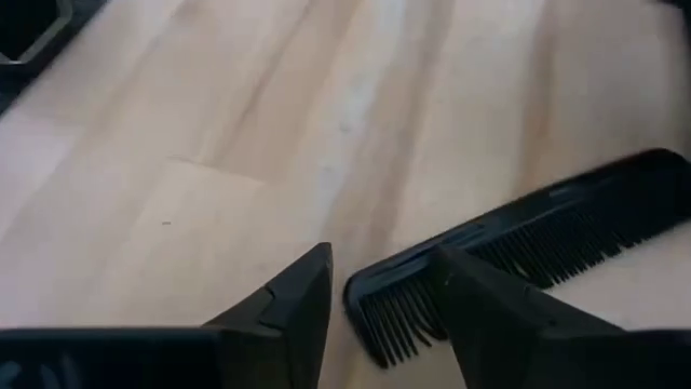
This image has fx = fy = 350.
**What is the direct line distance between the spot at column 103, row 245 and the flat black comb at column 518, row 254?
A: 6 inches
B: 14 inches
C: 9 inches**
A: 6 inches

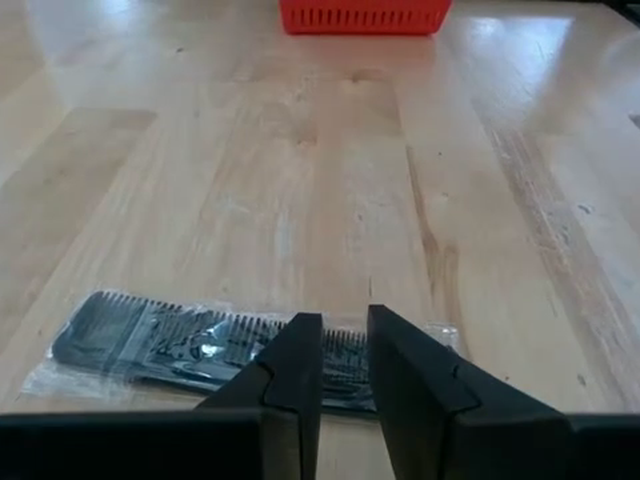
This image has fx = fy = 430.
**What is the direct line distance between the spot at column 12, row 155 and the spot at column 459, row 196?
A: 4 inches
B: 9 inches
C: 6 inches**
B: 9 inches

